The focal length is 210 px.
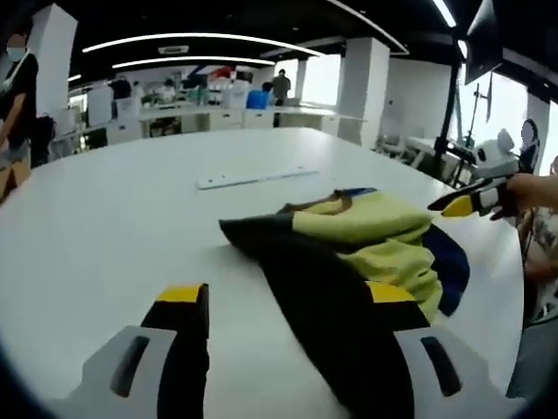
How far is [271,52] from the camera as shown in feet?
17.019

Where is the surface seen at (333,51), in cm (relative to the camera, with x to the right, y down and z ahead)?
(145.7, -421.4, 417.5)

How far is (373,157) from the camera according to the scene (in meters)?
0.714

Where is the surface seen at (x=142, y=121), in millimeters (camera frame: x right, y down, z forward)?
(-1392, -870, 1610)

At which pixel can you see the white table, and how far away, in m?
[110,223], 0.251 m

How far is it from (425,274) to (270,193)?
289mm

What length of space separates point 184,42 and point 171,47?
395mm

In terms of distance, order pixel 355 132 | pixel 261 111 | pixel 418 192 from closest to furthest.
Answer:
1. pixel 418 192
2. pixel 261 111
3. pixel 355 132

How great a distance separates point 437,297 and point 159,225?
372 mm

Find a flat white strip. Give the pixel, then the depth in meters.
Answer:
[256,177], 0.439 meters

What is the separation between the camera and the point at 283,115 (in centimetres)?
335.1

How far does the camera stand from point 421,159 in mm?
1752

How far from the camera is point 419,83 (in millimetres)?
3202

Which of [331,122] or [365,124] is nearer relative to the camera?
[331,122]

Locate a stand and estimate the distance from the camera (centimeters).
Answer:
(445,118), 61.3 centimeters

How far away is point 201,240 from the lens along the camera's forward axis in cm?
25.4

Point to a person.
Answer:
(13, 96)

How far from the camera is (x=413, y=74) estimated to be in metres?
3.234

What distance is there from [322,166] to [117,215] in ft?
1.639

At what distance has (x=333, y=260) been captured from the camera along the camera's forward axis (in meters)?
0.190

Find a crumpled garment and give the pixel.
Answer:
(372, 242)

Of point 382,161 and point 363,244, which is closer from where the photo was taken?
point 363,244
